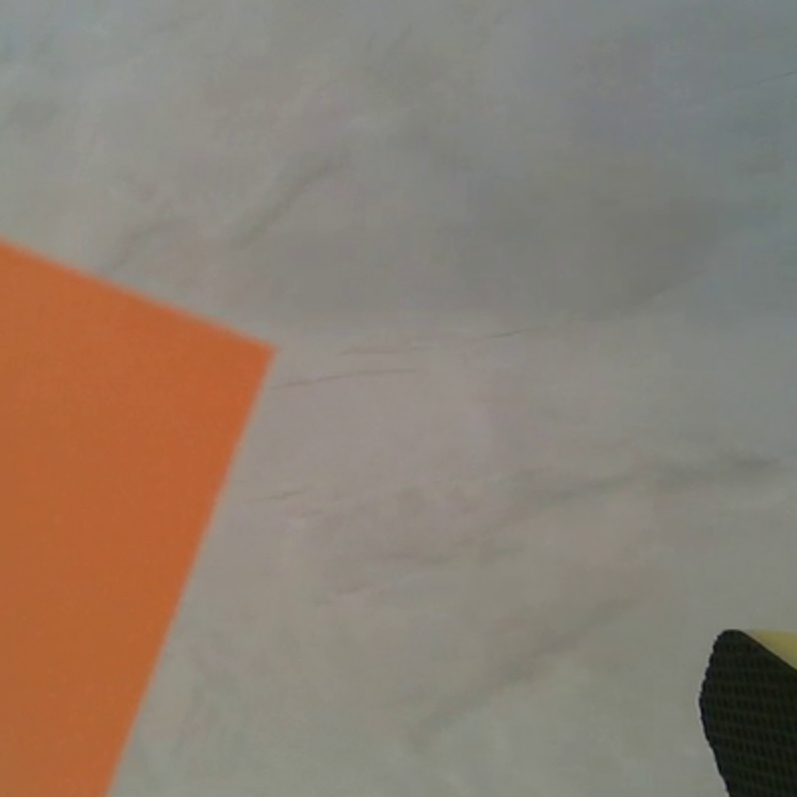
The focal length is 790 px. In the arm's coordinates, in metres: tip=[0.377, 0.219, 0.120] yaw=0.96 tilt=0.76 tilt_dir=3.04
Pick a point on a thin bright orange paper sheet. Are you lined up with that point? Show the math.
Thin bright orange paper sheet: at (28, 428)
Spot straight below the gripper: (527, 596)
Offset right in the image ≈ -0.165 m
Offset up in the image ≈ 0.051 m
Image right, in the arm's axes = (cos(yaw), sin(yaw)) = (cos(0.96), sin(0.96)) = (0.574, 0.819)
Image up, in the arm's axes = (-sin(yaw), cos(yaw)) = (-0.819, 0.574)
Move = offset right × image right + offset up × image up = -0.165 × (0.574, 0.819) + 0.051 × (-0.819, 0.574) = (-0.136, -0.106) m
Target = tip + move = (0.377, 0.219) + (-0.136, -0.106) = (0.241, 0.113) m
Length of the move = √((-0.136)² + (-0.106)²) = 0.172 m
Lined up (within 0.02 m)? 0.172 ≥ 0.02, so no
